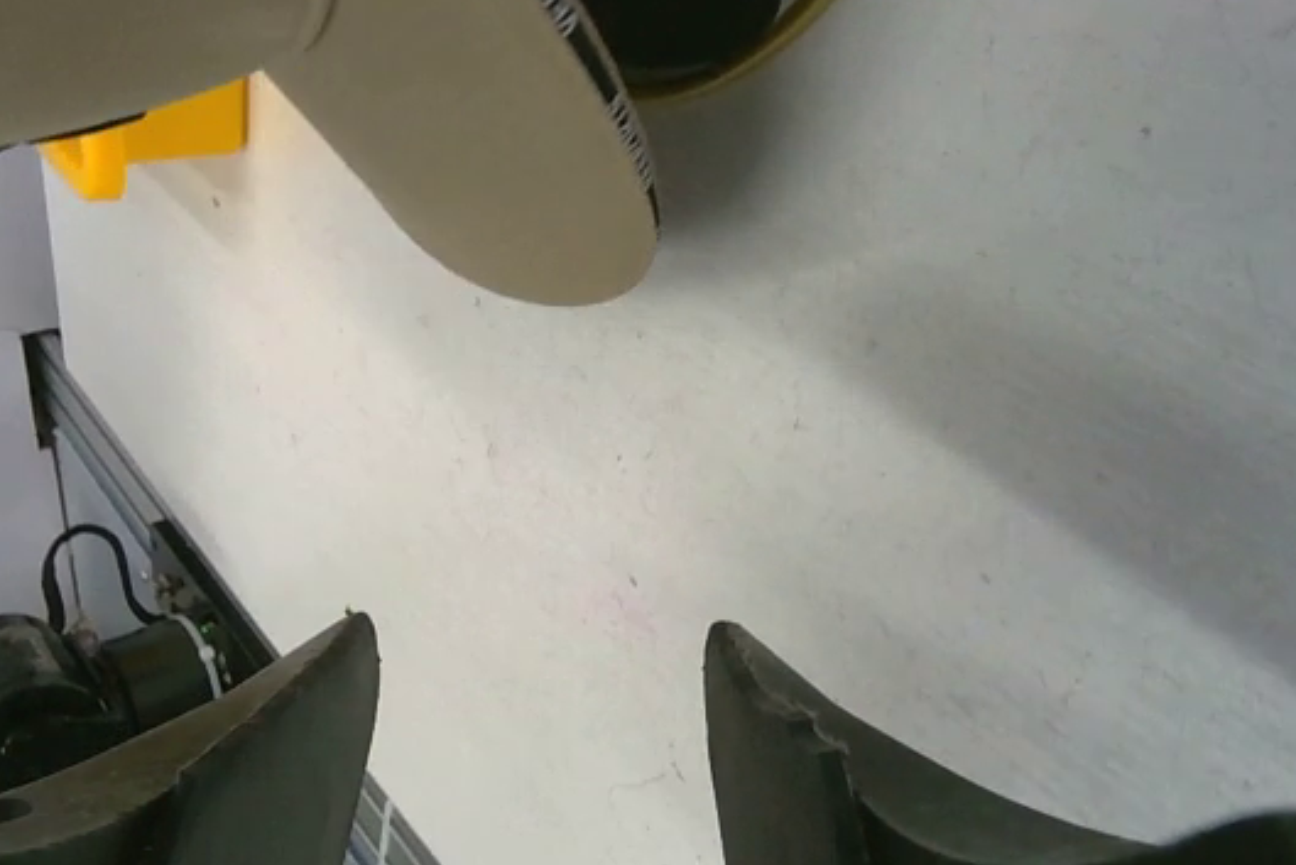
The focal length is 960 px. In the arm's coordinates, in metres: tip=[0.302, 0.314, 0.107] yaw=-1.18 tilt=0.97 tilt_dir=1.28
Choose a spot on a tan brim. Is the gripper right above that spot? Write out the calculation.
Tan brim: pixel (461, 82)
Where the gripper would land: (863, 524)
Error right in the picture ≈ -0.020 m
Error up in the picture ≈ 0.081 m
Picture right, in the arm's axes = (cos(yaw), sin(yaw)) = (cos(-1.18), sin(-1.18)) = (0.381, -0.925)
Picture up, in the arm's axes = (-sin(yaw), cos(yaw)) = (0.925, 0.381)
Move = error right × picture right + error up × picture up = -0.020 × (0.381, -0.925) + 0.081 × (0.925, 0.381) = (0.067, 0.049) m
New position = tip + move = (0.302, 0.314) + (0.067, 0.049) = (0.369, 0.363) m
Length of the move = √(0.067² + 0.049²) = 0.083 m
Lined up (within 0.02 m)? 0.083 ≥ 0.02, so no
